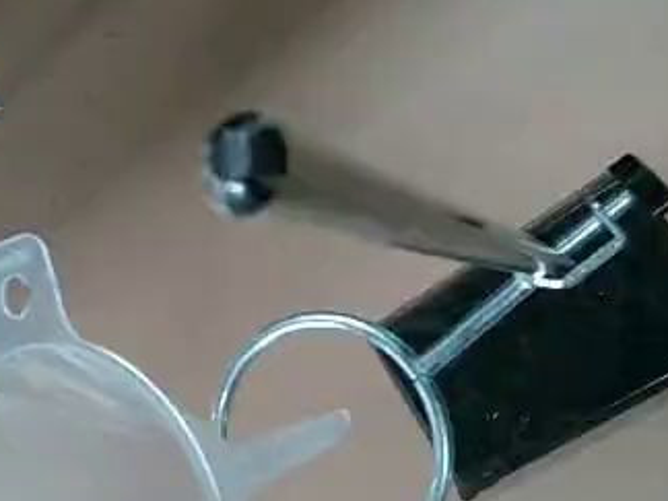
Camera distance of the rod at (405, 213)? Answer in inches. 4.4
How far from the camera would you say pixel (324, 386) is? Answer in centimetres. 59.4
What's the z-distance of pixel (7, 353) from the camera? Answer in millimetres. 184
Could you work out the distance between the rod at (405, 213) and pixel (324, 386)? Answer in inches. 19.5
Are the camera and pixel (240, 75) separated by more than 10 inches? yes
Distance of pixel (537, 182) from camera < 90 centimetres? yes
